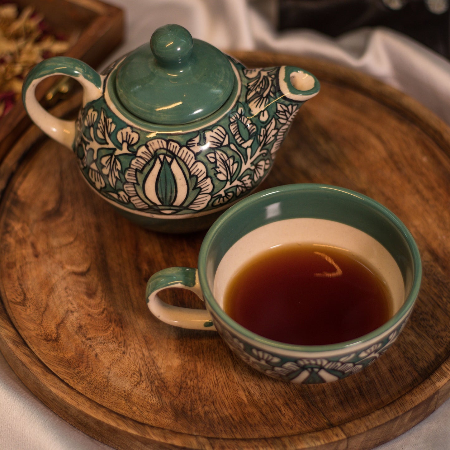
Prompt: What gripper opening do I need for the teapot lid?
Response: Around 5.9 cm, I'd say.

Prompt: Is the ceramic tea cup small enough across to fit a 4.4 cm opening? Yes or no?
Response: No

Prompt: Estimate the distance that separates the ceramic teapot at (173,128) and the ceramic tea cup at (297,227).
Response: That's roughly 8.4 cm.

